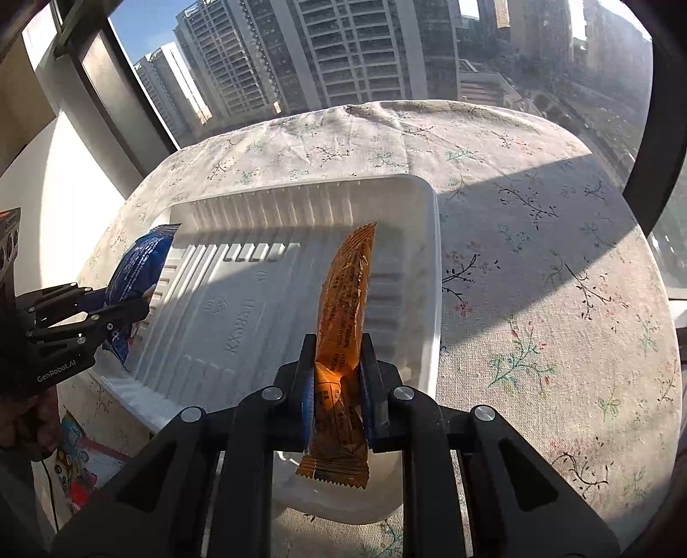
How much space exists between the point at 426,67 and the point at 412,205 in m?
0.32

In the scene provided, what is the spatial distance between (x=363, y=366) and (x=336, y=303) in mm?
30

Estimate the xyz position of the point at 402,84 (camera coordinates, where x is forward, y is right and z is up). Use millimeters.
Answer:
(332, 107, 305)

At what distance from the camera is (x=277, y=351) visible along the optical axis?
0.15 meters

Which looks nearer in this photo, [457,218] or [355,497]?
[355,497]

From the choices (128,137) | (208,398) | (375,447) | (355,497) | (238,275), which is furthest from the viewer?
(128,137)

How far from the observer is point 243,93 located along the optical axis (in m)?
0.40

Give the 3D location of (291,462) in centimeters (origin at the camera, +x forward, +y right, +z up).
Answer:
(11.2, -2.3, -9.6)

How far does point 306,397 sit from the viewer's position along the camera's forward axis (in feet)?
0.26

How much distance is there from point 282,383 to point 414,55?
443 mm

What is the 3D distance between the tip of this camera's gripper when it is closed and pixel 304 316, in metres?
0.04

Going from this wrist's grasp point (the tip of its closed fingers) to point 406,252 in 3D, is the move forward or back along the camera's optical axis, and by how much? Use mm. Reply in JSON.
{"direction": "forward", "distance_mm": 35}

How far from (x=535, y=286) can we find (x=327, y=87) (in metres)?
0.42

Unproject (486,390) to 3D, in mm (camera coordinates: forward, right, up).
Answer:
(111, 77, -58)

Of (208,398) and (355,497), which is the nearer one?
(355,497)

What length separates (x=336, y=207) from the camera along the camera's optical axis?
18.8 cm

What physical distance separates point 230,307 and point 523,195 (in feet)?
0.82

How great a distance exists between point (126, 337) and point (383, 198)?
8.86 inches

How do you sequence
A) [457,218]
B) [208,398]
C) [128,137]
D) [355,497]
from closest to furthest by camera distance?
[355,497]
[208,398]
[457,218]
[128,137]

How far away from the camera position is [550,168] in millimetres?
187

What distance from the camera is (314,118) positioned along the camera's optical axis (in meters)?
0.34

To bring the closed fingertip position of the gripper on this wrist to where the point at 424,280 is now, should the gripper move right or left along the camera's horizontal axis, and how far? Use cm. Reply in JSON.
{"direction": "right", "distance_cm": 4.3}

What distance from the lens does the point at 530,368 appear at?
0.11 meters

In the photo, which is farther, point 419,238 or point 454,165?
point 454,165

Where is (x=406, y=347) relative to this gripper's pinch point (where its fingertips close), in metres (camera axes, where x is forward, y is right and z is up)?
(0.003, 0.036, 0.000)

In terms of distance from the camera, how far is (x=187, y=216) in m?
0.24

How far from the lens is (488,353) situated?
0.12 m
